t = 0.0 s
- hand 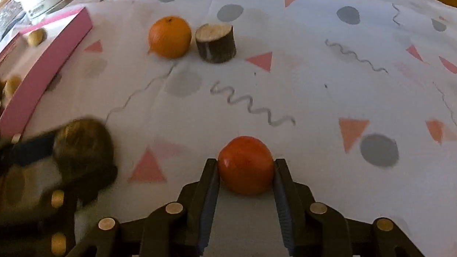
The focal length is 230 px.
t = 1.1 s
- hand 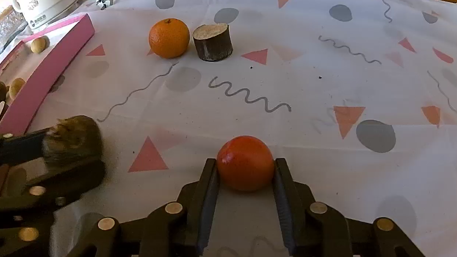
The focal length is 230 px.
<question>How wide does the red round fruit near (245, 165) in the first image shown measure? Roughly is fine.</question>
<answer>About 1 in.</answer>
